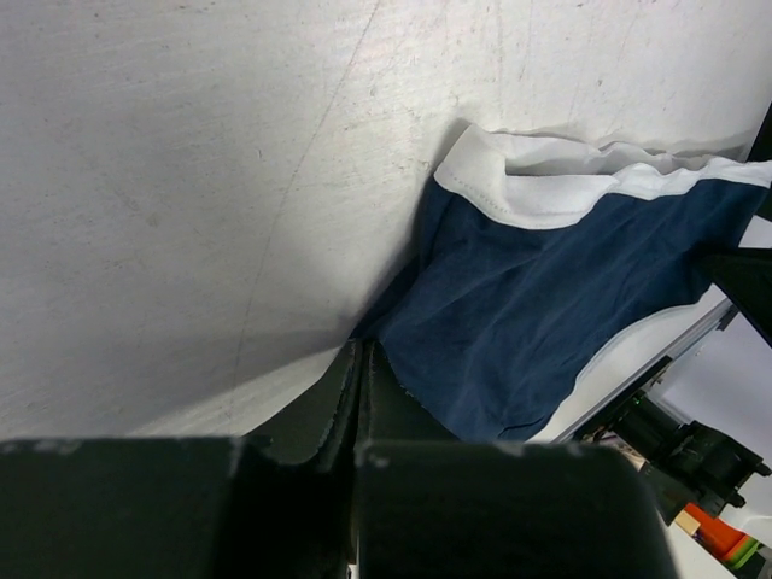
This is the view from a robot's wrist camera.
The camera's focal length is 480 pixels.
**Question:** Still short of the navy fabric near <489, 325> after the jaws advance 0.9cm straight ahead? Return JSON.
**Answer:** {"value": true}

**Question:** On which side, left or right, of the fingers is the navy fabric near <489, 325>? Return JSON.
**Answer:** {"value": "right"}

